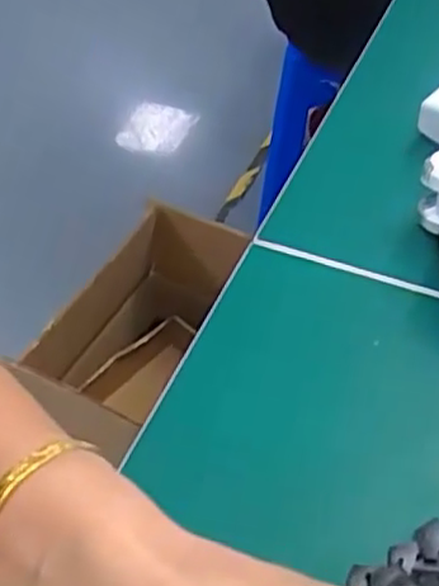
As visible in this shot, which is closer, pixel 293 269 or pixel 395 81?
pixel 293 269

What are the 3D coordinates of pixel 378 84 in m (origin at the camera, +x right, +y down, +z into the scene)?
(0.199, -0.261, 0.948)

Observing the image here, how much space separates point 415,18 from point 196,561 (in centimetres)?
76.3

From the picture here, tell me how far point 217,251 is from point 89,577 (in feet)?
2.752

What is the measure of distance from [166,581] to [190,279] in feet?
2.965

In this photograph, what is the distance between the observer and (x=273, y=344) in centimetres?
43.5

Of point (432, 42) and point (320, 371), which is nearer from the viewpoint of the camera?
point (320, 371)

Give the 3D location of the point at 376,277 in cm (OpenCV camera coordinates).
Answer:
(8.6, -0.9, 42.2)

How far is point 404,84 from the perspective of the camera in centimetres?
94.8

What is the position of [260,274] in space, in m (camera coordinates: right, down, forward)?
(0.024, -0.011, 0.441)

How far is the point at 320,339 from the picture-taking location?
1.411 feet

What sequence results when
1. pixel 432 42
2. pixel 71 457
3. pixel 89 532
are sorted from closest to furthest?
pixel 89 532 → pixel 71 457 → pixel 432 42

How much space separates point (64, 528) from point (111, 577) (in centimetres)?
2.5

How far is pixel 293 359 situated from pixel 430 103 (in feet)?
0.613

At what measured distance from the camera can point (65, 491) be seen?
0.792 feet

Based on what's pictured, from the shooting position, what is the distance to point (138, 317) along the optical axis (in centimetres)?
117.5

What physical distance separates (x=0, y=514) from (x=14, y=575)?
1.9 centimetres

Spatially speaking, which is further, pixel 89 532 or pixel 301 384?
pixel 301 384

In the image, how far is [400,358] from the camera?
16.26 inches

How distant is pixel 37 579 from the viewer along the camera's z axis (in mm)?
234

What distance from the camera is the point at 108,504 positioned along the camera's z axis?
0.763 feet

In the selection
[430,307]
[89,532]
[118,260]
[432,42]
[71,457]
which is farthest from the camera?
[118,260]

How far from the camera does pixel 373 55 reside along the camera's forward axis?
90.3 centimetres
